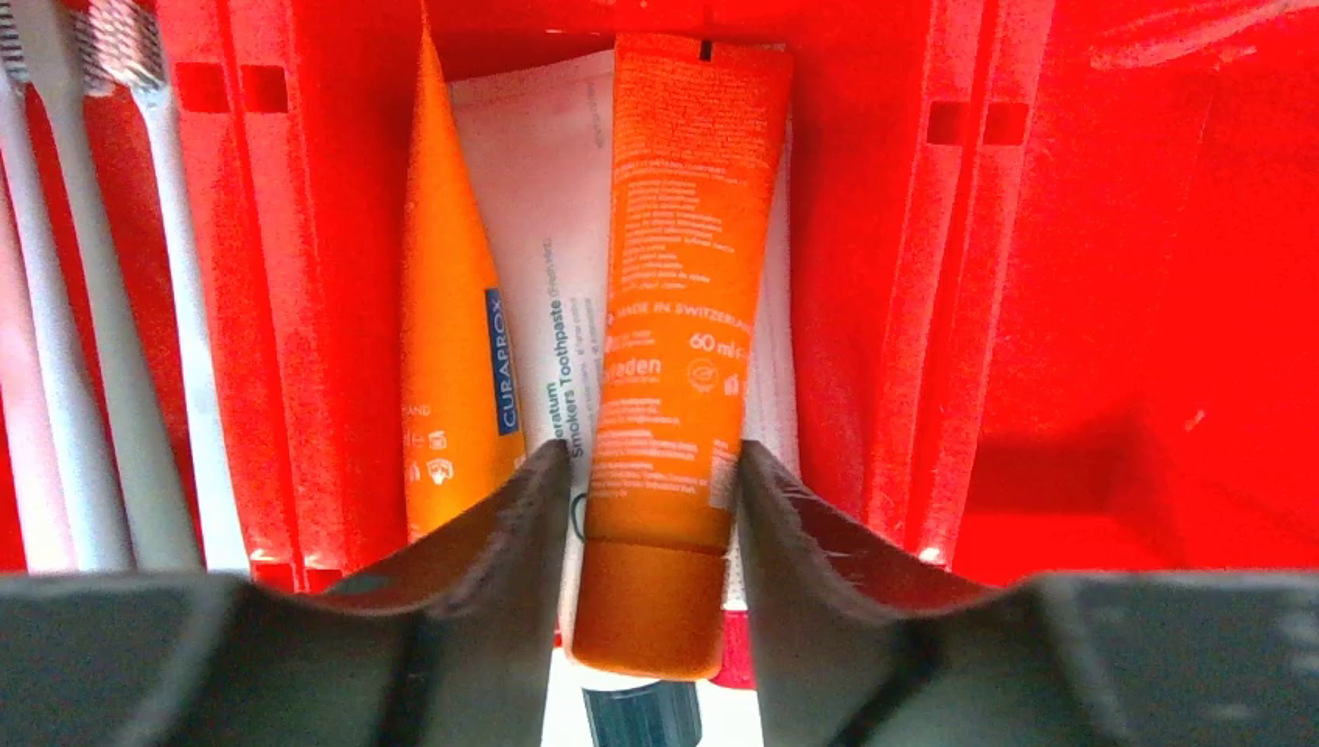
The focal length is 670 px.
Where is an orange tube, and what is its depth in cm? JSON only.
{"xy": [699, 89], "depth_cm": 15.2}
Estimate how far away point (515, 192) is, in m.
0.163
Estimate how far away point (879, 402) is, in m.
0.130
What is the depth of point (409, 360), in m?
0.140
